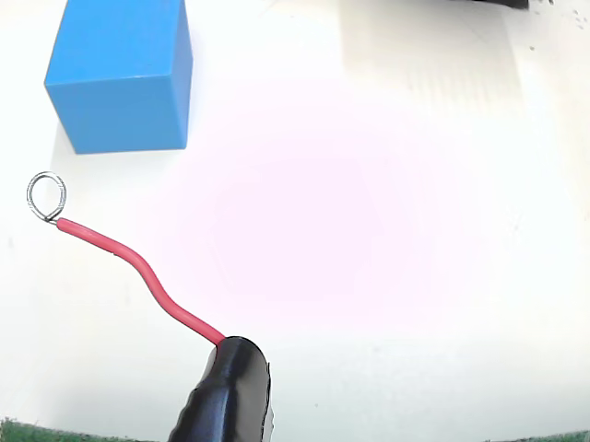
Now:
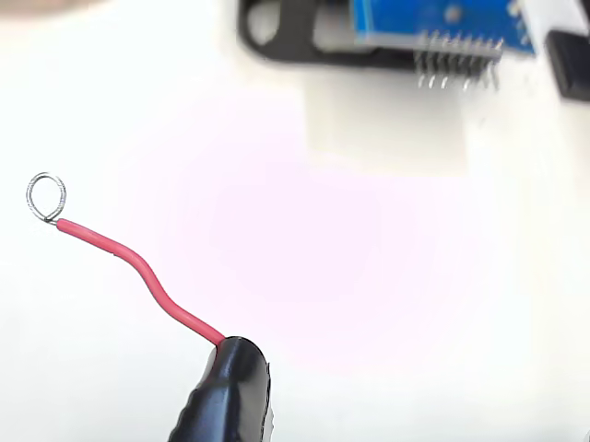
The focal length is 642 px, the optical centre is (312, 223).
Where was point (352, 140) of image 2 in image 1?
[394, 62]
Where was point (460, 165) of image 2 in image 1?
[510, 93]
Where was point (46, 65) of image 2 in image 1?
out of view
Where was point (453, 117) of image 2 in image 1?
[501, 45]
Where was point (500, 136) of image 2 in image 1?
[551, 67]
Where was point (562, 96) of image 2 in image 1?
out of view
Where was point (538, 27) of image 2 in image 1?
out of view
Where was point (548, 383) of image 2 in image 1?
out of view
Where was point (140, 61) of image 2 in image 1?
out of view
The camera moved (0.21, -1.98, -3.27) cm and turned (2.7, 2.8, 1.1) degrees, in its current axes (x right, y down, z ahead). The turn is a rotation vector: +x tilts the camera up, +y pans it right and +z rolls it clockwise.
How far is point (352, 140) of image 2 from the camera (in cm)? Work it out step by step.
Same point in image 1: (394, 62)
Lens distortion: too large to triangulate
Estimated depth ≈ 32.4 cm
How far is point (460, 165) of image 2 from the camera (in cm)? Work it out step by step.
Same point in image 1: (510, 93)
Lens distortion: too large to triangulate
Estimated depth ≈ 32.4 cm
